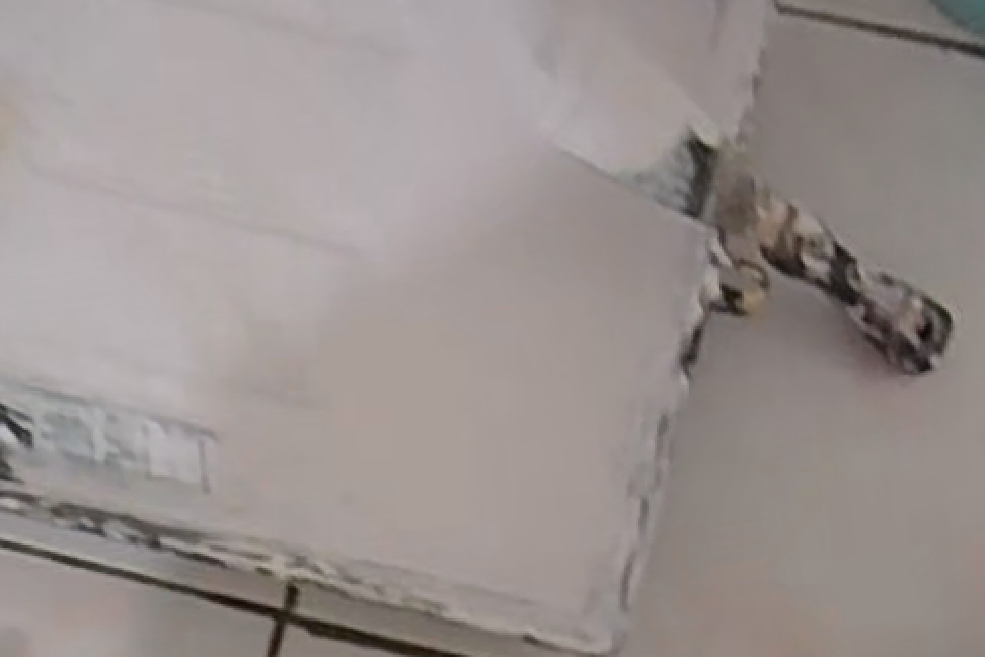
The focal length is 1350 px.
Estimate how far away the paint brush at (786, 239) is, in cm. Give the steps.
Opposite edges: (632, 173), (915, 375)
True size across the line of sight ≈ 13.2 cm
Size in pixels = sqrt((915 - 632)^2 + (375 - 173)^2) = 348 px
Depth = focal length * true size / size in pixels = 1350 * 13.2 / 348 = 51.2 cm
